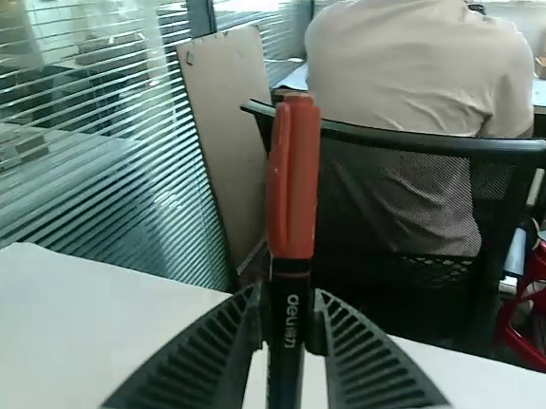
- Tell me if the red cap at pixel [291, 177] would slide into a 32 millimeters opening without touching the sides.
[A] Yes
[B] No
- A
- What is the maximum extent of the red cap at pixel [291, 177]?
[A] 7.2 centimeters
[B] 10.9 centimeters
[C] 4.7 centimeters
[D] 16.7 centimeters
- C
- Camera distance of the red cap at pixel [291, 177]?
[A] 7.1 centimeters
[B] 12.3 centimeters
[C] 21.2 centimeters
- B
